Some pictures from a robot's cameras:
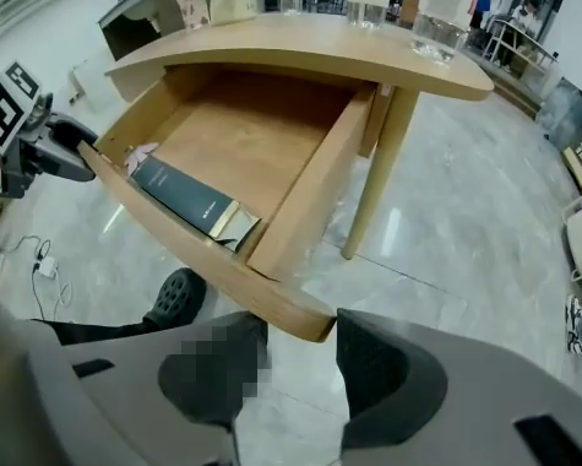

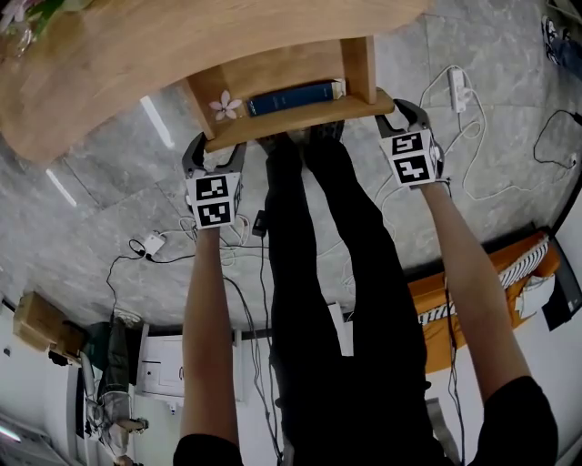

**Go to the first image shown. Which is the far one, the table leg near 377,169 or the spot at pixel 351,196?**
The spot at pixel 351,196 lies farther out.

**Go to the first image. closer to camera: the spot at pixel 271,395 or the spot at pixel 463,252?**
The spot at pixel 271,395 is the nearer one.

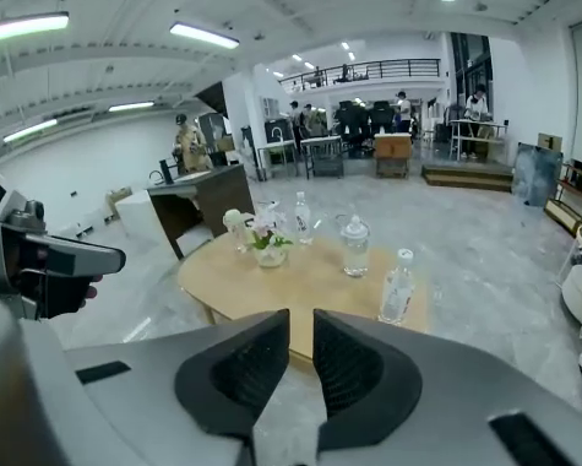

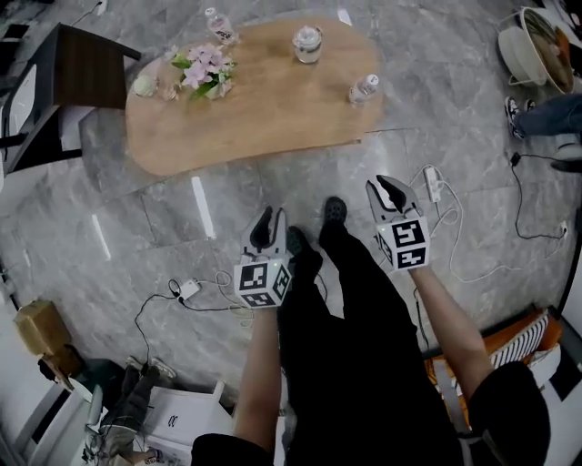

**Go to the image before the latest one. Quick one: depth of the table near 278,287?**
I'd estimate 60.8 cm.

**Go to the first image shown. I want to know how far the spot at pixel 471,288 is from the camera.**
Somewhere near 42.1 cm.

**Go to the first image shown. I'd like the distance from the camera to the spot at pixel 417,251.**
Roughly 49.1 cm.

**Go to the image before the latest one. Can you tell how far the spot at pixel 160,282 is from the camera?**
Around 148.1 cm.

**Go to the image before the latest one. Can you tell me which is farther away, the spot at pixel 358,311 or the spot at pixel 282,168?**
The spot at pixel 282,168, by depth.

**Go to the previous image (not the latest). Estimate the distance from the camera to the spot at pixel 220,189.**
The spot at pixel 220,189 sits about 118.9 cm away.

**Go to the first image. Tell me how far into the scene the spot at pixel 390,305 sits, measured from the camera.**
Approximately 43.8 cm.

